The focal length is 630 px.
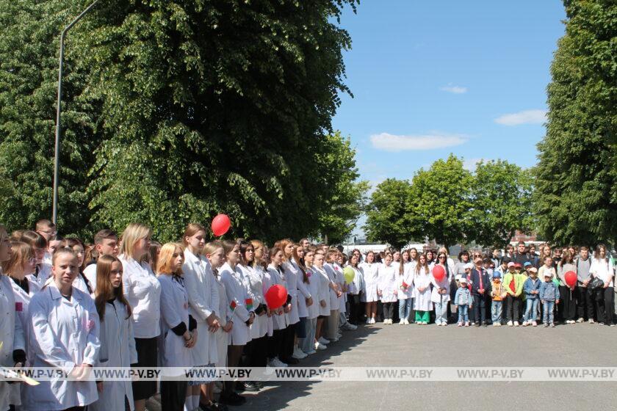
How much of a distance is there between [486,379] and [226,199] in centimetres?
951

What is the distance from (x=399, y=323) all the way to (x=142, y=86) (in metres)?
9.56

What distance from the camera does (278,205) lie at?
18.0 m

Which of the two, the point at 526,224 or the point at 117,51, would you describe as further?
the point at 526,224

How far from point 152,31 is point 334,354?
894 centimetres

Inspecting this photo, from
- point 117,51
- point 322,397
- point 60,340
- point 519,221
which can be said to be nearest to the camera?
point 60,340

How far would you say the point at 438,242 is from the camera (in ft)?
251

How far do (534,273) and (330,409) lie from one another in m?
11.0

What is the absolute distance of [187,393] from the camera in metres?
6.87

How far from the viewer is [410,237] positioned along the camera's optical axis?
74750 millimetres

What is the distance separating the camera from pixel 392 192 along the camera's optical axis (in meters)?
74.1

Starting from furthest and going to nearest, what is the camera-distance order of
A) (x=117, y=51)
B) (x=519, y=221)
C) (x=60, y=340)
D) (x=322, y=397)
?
(x=519, y=221), (x=117, y=51), (x=322, y=397), (x=60, y=340)

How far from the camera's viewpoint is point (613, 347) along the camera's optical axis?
1252 centimetres

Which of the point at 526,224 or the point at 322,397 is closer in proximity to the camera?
the point at 322,397

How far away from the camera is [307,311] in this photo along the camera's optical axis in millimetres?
11844

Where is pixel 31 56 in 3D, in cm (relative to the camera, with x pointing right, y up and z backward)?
(-1181, 635, -2681)

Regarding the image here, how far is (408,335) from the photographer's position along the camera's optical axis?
14.9 metres

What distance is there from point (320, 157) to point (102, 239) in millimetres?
15666

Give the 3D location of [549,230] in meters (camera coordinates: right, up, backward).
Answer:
(17.83, -1.88, -46.56)

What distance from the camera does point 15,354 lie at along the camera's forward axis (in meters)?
4.84

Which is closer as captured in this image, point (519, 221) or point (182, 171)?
point (182, 171)

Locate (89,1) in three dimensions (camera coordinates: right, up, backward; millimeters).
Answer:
(-6154, 5740, -17688)

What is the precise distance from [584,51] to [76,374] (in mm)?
25492
